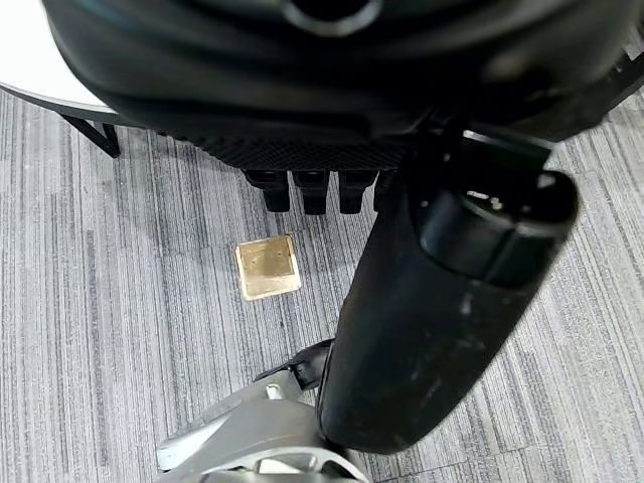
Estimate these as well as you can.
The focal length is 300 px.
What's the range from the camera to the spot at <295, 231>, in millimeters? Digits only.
620
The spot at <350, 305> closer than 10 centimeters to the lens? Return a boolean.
true
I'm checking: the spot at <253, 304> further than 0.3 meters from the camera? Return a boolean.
true
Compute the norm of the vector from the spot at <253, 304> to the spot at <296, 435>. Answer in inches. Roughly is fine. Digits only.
18
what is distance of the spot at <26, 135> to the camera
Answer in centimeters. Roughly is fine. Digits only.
66
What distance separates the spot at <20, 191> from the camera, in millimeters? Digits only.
626
